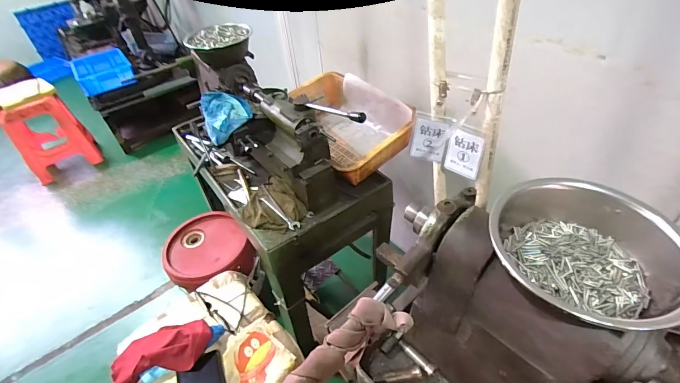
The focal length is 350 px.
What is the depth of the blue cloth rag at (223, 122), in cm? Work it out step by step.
Edge pixels: (219, 91), (219, 146)
True size ≈ 13.2 cm
Apparent size = 146 - 91 = 55 px
Distance = focal length · true size / apparent size = 350 · 13.2 / 55 = 84.0 cm
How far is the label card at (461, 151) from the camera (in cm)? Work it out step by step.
Edge pixels: (471, 132), (460, 175)
True size ≈ 7.7 cm
Apparent size = √((471 - 460)² + (175 - 132)²) = 44 px
Distance = focal length · true size / apparent size = 350 · 7.7 / 44 = 61.2 cm
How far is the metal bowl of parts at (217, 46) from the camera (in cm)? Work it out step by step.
Edge pixels: (184, 45), (250, 27)
True size ≈ 17.9 cm
Apparent size = √((250 - 184)² + (45 - 27)²) = 68 px
Distance = focal length · true size / apparent size = 350 · 17.9 / 68 = 92.1 cm
